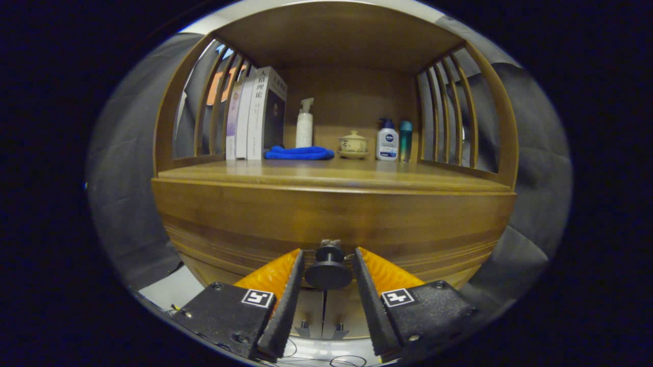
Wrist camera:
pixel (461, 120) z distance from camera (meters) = 0.229
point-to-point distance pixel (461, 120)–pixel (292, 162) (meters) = 0.355
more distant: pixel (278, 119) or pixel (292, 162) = pixel (278, 119)
